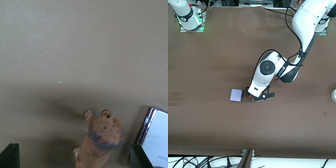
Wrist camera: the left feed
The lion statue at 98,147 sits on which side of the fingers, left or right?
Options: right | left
right
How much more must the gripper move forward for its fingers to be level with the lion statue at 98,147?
0.010 meters
